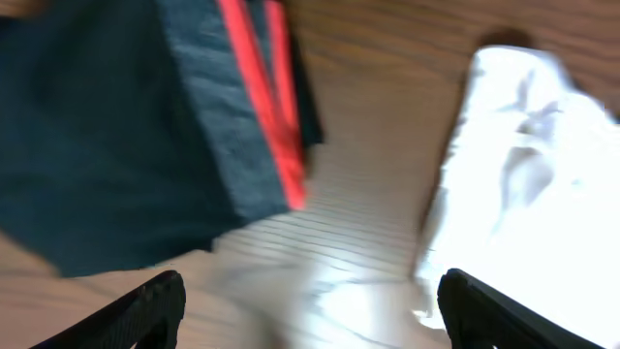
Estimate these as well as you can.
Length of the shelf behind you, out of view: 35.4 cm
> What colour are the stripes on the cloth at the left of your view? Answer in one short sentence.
The stripes are red.
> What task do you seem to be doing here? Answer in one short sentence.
I seem to be handling or sorting pieces of cloth on a wooden surface.
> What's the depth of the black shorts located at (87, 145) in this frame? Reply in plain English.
Close to 18.7 cm.
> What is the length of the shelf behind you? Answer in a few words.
35.4 cm
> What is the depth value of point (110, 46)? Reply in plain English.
Estimated at 18.4 cm.
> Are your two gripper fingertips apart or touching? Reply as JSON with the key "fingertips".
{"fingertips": "apart"}
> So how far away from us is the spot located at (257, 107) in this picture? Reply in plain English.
20.9 cm from the camera.
